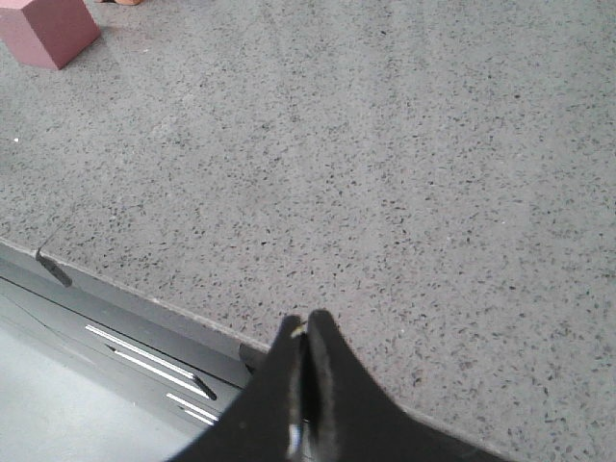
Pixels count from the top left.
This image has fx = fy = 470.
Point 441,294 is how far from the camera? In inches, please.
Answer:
Point 441,294 sits about 9.2in away.
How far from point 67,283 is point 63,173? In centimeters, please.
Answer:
8.1cm
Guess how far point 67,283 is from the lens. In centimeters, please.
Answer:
The depth is 31.6cm.
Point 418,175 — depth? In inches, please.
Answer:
Around 11.2in.
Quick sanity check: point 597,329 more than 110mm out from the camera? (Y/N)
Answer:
Y
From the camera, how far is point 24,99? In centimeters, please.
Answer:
Estimated at 41.6cm.
